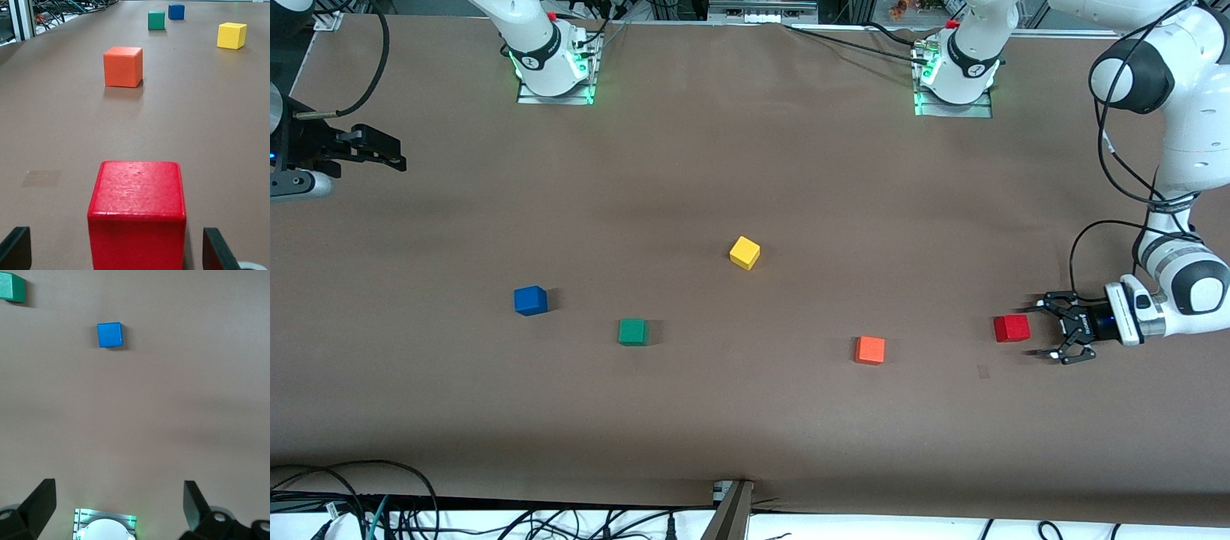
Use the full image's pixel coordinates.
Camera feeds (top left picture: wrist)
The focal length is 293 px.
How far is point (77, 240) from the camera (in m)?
0.188
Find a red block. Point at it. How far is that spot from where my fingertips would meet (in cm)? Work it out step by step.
Where the fingertips would meet: pixel (117, 234), depth ≈ 16.4 cm
Red block: pixel (137, 219), depth ≈ 14.2 cm
Ahead = object depth - fingertip depth = 14.2 - 16.4 = -2.2 cm
Right of the fingertips ≈ 1.1 cm
Down from the fingertips ≈ -1.6 cm
Distance = sqrt(ahead^2 + right^2 + down^2) = sqrt((-2.2)^2 + 1.1^2 + (-1.6)^2) = 2.9 cm
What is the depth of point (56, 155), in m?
0.278
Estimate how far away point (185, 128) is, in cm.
32.3
